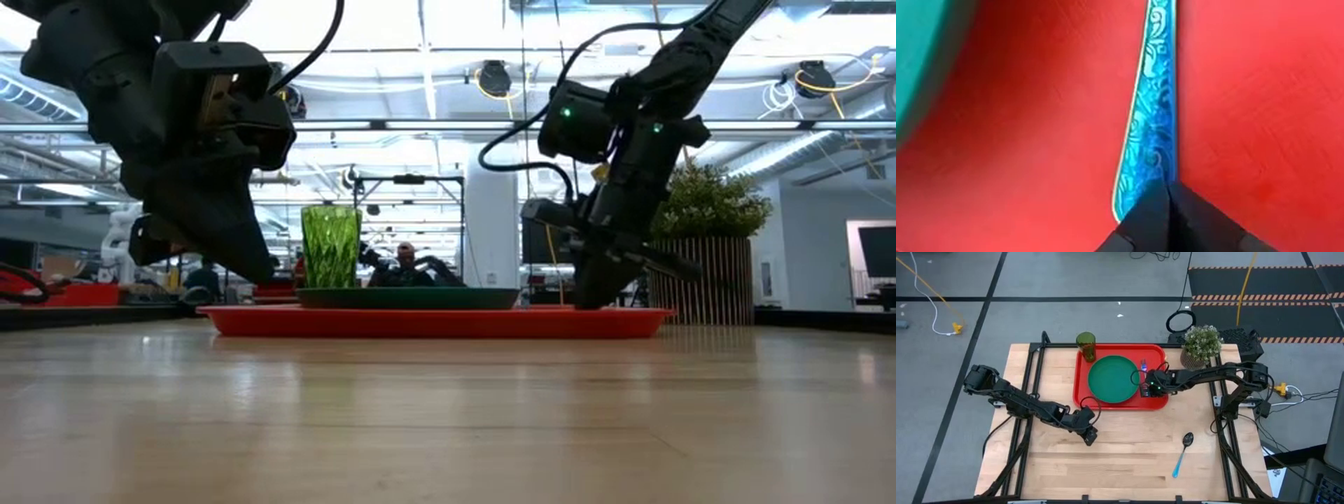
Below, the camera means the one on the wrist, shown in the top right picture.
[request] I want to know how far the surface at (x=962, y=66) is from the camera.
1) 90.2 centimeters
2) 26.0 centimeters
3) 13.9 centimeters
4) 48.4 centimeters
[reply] 3
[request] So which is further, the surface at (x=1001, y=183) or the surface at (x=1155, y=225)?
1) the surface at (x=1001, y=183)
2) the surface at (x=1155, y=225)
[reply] 1
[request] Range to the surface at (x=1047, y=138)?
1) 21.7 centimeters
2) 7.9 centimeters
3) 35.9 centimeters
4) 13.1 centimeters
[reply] 4
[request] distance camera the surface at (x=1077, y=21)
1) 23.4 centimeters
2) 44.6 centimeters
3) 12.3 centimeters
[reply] 3
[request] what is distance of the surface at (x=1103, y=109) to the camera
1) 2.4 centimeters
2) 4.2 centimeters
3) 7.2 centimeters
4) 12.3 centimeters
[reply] 4
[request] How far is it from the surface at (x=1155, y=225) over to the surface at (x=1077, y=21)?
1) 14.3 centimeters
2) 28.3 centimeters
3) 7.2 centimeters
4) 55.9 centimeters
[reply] 3
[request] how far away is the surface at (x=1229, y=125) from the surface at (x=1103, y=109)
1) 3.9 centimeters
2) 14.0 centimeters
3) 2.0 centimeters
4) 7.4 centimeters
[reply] 1
